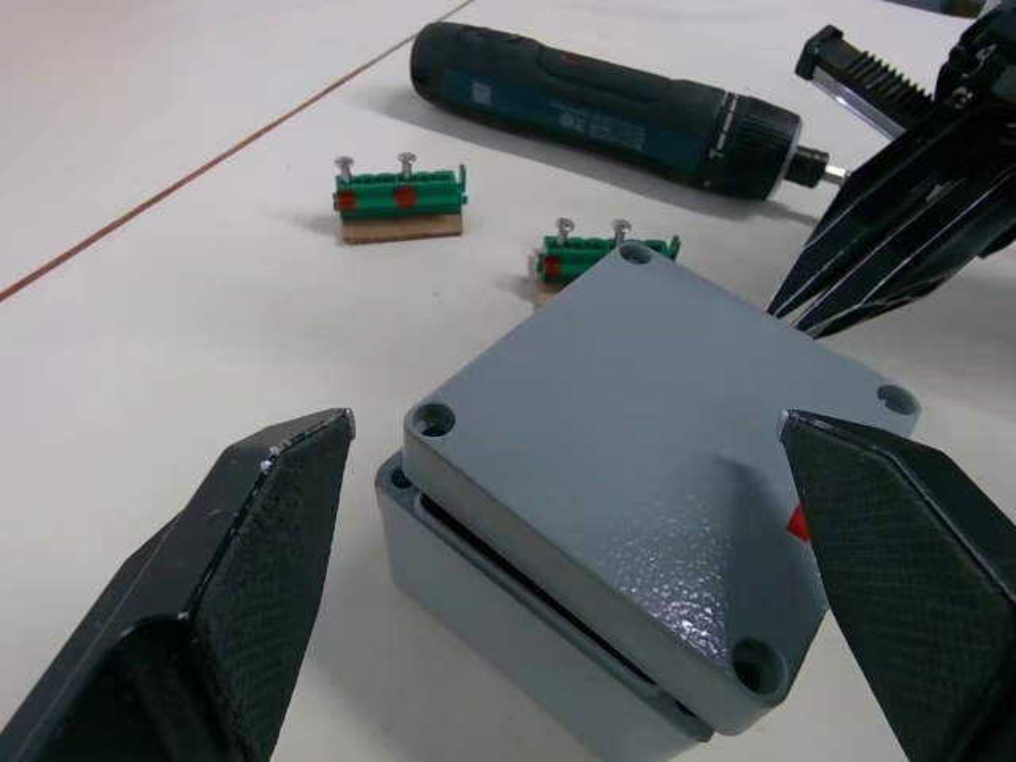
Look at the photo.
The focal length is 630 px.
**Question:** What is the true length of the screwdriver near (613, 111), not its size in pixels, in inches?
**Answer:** The length of the screwdriver near (613, 111) is about 6.7 inches.

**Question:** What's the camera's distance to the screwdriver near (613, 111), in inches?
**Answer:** The depth of the screwdriver near (613, 111) is 10.2 inches.

